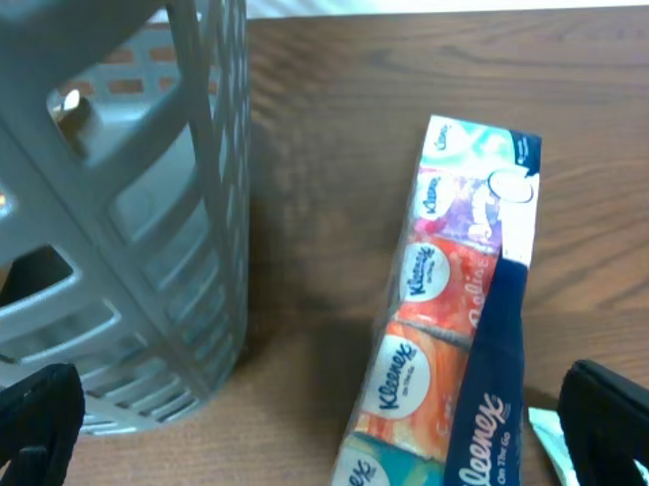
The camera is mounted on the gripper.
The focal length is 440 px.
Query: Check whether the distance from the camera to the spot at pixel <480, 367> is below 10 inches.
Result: Yes
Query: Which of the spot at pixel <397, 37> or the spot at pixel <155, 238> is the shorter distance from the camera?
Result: spot at pixel <155, 238>
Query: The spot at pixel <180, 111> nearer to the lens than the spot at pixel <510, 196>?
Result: Yes
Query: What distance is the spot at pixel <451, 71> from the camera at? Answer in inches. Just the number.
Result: 16.2
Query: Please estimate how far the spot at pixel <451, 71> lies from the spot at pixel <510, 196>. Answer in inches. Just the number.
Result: 8.3
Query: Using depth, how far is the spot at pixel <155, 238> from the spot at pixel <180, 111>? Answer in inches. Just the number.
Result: 1.0
